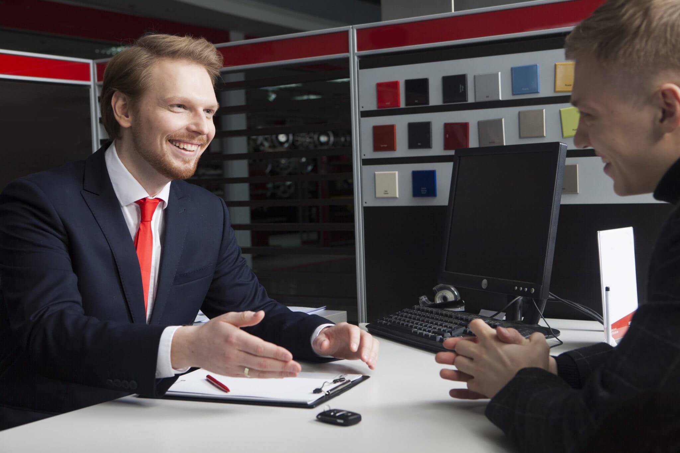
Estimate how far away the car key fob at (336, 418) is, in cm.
108.7
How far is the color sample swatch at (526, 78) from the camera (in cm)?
217.2
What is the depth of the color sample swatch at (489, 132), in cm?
224.8
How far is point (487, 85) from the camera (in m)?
2.244
